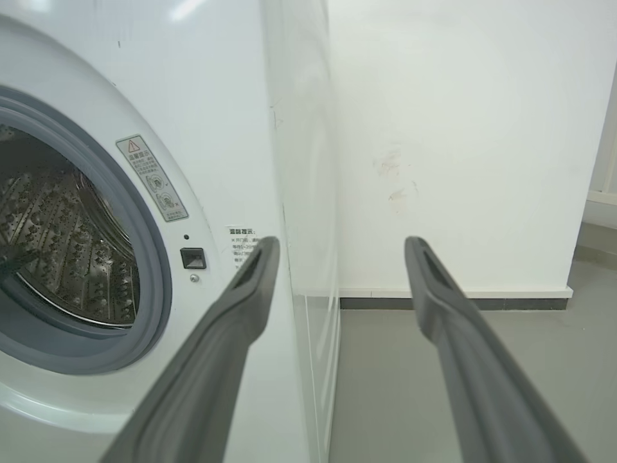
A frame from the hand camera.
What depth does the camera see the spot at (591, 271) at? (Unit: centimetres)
107.9
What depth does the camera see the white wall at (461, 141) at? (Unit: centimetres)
79.2
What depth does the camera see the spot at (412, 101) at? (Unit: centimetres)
78.0
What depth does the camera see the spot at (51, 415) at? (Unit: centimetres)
44.9
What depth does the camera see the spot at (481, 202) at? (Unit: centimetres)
83.7
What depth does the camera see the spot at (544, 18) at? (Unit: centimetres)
65.7
